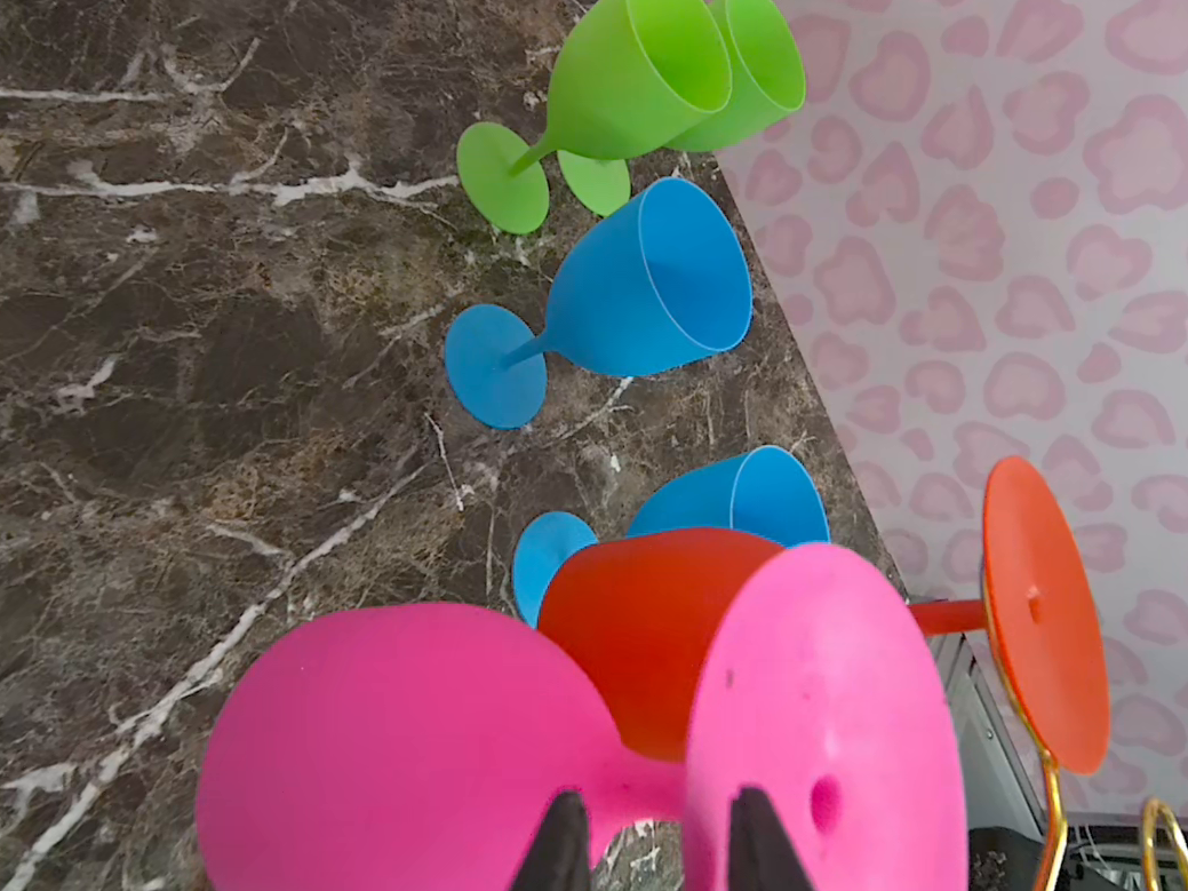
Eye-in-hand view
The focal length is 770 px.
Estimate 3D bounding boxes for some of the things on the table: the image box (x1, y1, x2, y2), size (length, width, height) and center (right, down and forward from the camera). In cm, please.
- blue plastic goblet: [444, 177, 752, 429], [8.5, 8.4, 16.7], [-0.4, -6.8, 42.5] cm

